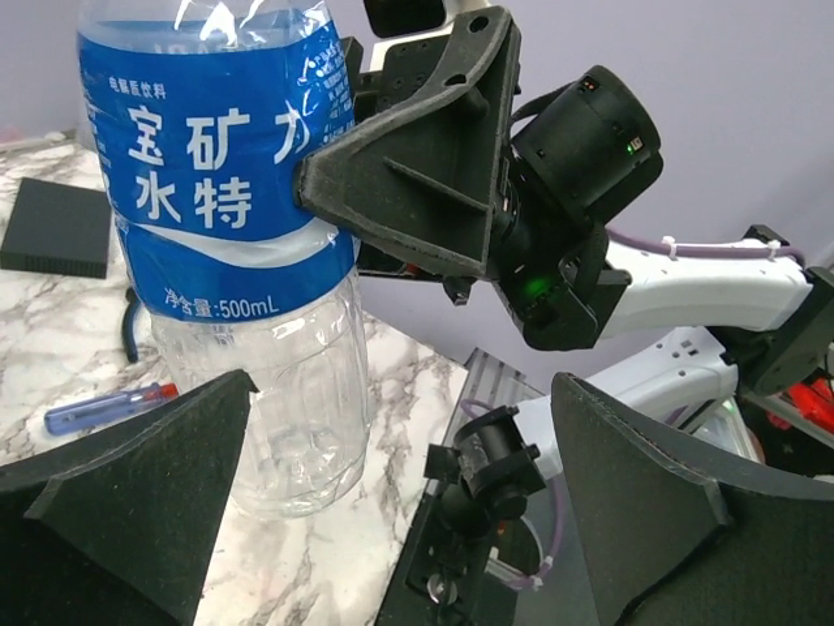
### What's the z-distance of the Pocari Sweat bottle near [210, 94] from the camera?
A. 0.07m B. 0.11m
B.

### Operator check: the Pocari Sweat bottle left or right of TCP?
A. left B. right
A.

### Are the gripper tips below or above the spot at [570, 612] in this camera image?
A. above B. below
A.

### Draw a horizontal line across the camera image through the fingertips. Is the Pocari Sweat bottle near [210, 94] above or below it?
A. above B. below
A.

